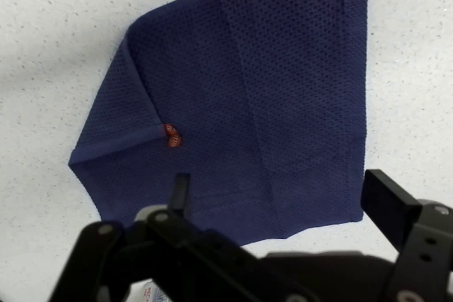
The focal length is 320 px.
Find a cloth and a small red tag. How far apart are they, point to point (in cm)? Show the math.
Cloth: at (293, 104), depth ≈ 34.6 cm
Small red tag: at (174, 140), depth ≈ 36.0 cm
Offset across the image ≈ 13.7 cm
Depth offset = 36.0 - 34.6 = 1.4 cm
Distance = √(offset across the image² + depth offset²) = √(13.7² + 1.4²) = 13.8 cm
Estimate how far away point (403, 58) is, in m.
0.324
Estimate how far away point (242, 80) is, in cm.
33.1
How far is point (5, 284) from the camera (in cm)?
50.7
